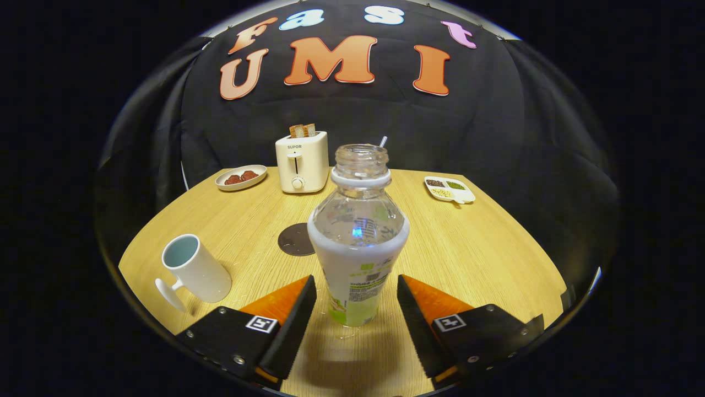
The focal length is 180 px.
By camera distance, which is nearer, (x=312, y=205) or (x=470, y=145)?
(x=312, y=205)

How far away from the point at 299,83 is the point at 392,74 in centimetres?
35.8

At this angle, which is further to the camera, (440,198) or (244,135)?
(244,135)

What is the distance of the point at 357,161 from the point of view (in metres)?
0.09

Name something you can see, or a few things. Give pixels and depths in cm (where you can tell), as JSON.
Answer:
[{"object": "wooden table", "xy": [468, 253], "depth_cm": 28.9}, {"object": "white cup", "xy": [195, 268]}, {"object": "toaster", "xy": [302, 161], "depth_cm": 41.5}, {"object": "dark coaster", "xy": [294, 239], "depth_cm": 30.8}, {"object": "divided dish", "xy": [450, 189], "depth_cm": 50.0}, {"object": "uncapped bottle", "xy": [358, 242], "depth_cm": 9.3}]

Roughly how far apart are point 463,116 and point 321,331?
2.773 feet

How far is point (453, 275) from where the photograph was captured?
244mm

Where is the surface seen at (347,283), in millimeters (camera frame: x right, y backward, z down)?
(-7, -111, 60)

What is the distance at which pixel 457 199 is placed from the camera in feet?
1.50

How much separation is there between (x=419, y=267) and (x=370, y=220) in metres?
0.22

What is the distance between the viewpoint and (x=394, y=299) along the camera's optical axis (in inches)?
8.26

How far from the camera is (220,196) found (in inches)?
17.34

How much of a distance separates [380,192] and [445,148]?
27.32 inches

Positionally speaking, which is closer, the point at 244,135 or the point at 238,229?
the point at 238,229

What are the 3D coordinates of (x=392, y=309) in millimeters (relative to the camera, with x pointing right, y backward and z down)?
(45, -195, 154)

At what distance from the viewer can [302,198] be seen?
1.489 feet

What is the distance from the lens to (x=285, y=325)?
7.0 centimetres

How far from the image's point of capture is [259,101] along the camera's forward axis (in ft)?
1.85
